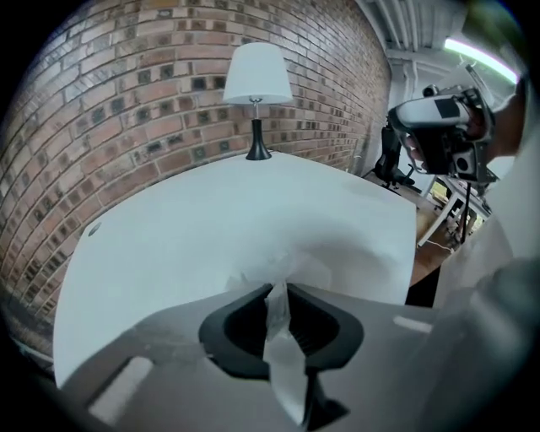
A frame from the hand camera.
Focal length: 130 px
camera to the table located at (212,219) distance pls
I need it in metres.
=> 0.191 m
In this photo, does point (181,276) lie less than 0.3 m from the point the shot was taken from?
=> yes
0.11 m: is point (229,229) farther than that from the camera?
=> yes
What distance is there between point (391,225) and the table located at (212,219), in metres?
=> 0.299 m
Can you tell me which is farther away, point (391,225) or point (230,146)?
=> point (230,146)
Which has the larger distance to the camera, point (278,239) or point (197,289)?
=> point (278,239)
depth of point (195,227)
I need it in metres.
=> 0.180 m
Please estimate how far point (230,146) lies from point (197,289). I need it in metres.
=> 0.507 m
